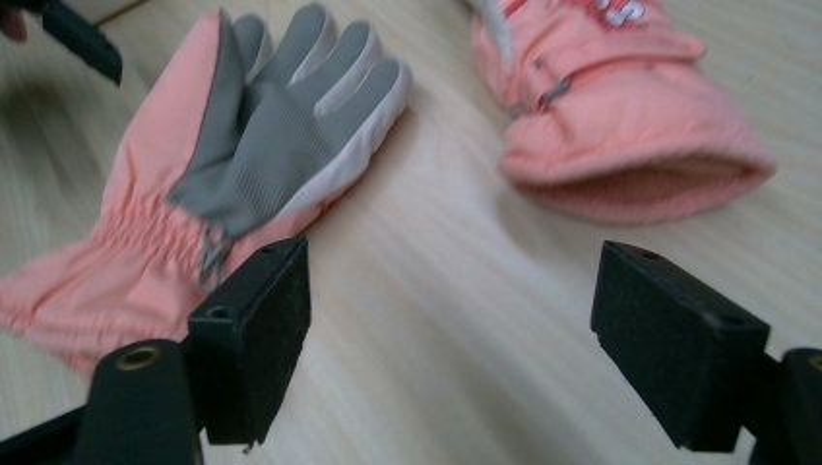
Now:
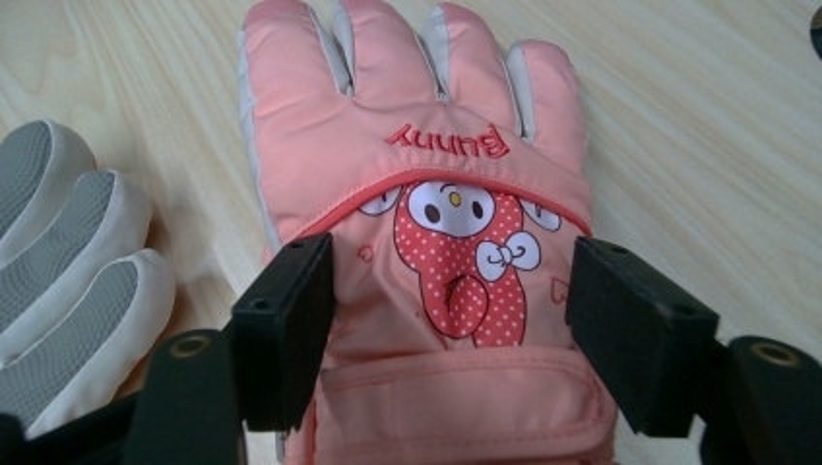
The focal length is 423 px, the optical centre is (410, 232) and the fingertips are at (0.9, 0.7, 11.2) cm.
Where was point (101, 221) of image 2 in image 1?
[364, 46]
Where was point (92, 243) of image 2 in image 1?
[360, 57]
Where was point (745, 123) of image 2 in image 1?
out of view
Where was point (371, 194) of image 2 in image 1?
out of view
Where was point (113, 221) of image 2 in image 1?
[370, 47]
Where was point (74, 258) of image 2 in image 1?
[352, 65]
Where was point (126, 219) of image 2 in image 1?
[379, 46]
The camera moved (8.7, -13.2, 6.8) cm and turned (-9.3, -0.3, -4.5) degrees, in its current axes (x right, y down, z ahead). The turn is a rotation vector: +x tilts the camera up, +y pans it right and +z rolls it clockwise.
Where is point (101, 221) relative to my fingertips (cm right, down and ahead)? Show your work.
In image 1: (364, 46)
Lens distortion: small
Without the rotation = (364, 46) rotated by (9.3, 0.3, 4.5) degrees = (381, -46)
Shift in x = 381 − 101 = 280 px
Pixels from centre = 381 − 410 = -29 px
Depth = (focal length × move right − pixels from centre × move ahead) / shift = (423 × 8.7 − (-29) × 6.8) / 280 = (3680.1 − (-197.2)) / 280 = 3877.3 / 280 = 13.8 cm
Right of the camera ≈ -10.2 cm
Down from the camera ≈ -0.3 cm
Offset = (right, down, depth) − fingertips = (-10.2, -0.3, 13.8) − (0.9, 0.7, 11.2) = (-11.1, -1.0, 2.6) cm
Would closing now pinch that exact spot? no
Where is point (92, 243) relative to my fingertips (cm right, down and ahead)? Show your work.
In image 1: (360, 57)
Lens distortion: small
Without the rotation = (360, 57) rotated by (9.3, 0.3, 4.5) degrees = (376, -34)
Shift in x = 376 − 92 = 284 px
Pixels from centre = 376 − 410 = -34 px
Depth = (focal length × move right − pixels from centre × move ahead) / shift = (423 × 8.7 − (-34) × 6.8) / 284 = (3680.1 − (-231.2)) / 284 = 3911.3 / 284 = 13.8 cm
Right of the camera = (x − centre x) × depth / focal length = (92 − 410) × 13.8 / 423 = -10.4 cm
Down from the camera = (y − centre y) × depth / focal length = (243 − 232) × 13.8 / 423 = 0.4 cm
Offset = (right, down, depth) − fingertips = (-10.4, 0.4, 13.8) − (0.9, 0.7, 11.2) = (-11.3, -0.3, 2.6) cm
Would closing now pinch that exact spot? no
